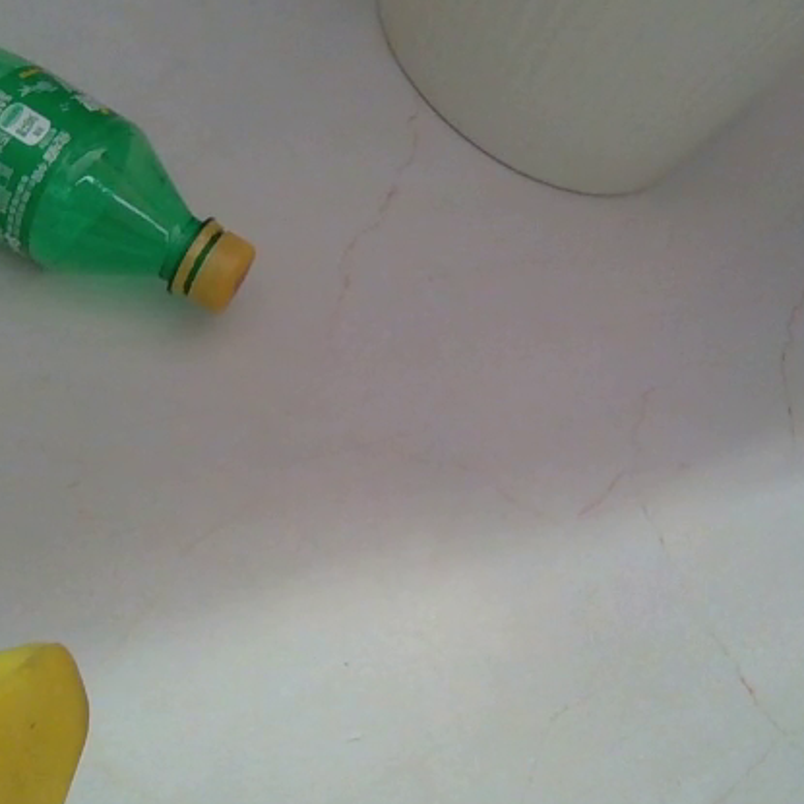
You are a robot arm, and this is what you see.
If I wanted my jaws lined up with the green plastic bottle, how far would I slide sideways?
left: 5.6 inches
In the gripper's own coordinates, how far up or down is the green plastic bottle from its approach axis?
up: 1.3 inches
Does the TCP fall short of the green plastic bottle after 5.3 inches along its heading?
yes
